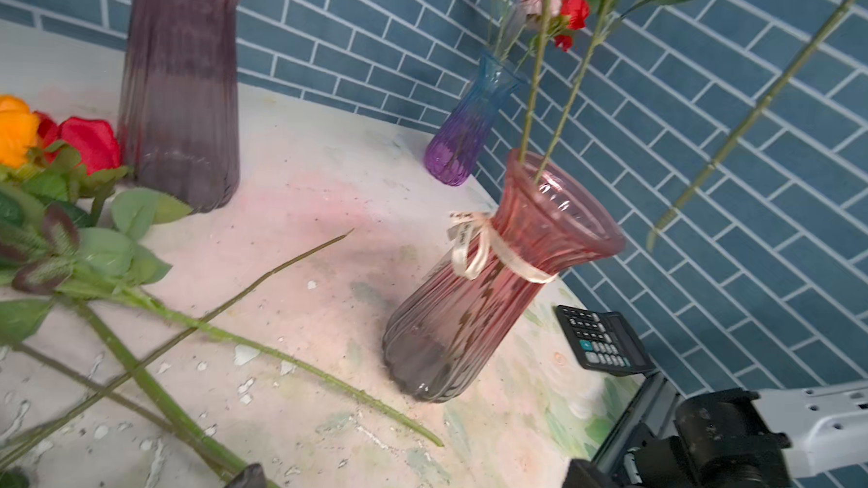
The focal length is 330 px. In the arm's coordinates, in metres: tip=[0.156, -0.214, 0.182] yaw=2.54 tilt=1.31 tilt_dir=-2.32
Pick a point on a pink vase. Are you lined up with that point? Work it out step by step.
Pink vase: pixel (470, 311)
Spot straight below the gripper: below the image
Error right in the image ≈ 0.088 m
Error up in the image ≈ 0.145 m
Image right, in the arm's axes = (cos(yaw), sin(yaw)) = (cos(2.54), sin(2.54)) = (-0.824, 0.566)
Image up, in the arm's axes = (-sin(yaw), cos(yaw)) = (-0.566, -0.824)
Move = error right × image right + error up × image up = 0.088 × (-0.824, 0.566) + 0.145 × (-0.566, -0.824) = (-0.155, -0.070) m
Goal = tip + move = (0.156, -0.214) + (-0.155, -0.070) = (0.001, -0.284) m
Length of the move = √((-0.155)² + (-0.070)²) = 0.170 m
Lined up (within 0.02 m)? 0.170 ≥ 0.02, so no
